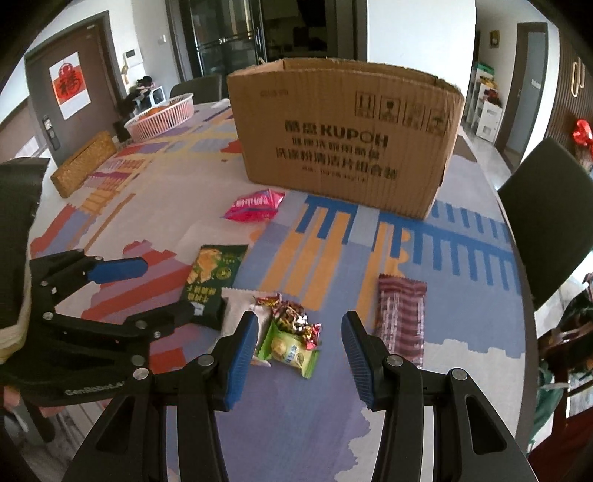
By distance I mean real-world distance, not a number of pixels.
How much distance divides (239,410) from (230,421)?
12 mm

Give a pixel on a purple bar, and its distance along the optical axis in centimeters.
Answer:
(402,319), 16.3 centimeters

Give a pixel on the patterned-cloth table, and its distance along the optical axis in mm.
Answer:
[156,178], 346 mm

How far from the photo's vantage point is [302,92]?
16.9 cm

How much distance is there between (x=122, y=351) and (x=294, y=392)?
11.7 cm

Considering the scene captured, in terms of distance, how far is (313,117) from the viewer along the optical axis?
7.37 inches

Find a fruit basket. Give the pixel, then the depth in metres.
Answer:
[163,117], 0.487 metres

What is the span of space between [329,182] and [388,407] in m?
0.228

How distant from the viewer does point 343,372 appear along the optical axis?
15.0cm

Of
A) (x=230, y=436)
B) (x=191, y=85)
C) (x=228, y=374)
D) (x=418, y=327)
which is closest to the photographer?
(x=228, y=374)

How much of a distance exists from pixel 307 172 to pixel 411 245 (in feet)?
0.453

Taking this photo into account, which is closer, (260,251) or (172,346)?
(172,346)

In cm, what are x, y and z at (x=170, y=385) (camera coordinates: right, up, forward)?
(-4.6, -4.7, 6.2)

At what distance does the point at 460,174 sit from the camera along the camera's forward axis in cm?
29.8

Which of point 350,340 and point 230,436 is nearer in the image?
point 350,340

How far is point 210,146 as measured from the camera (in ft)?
1.299

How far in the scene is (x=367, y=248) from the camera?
217mm

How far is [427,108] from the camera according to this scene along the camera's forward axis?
0.441 ft

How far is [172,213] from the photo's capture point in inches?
10.86

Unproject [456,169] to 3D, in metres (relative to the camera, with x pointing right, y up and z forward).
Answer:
(0.268, 0.147, 0.306)
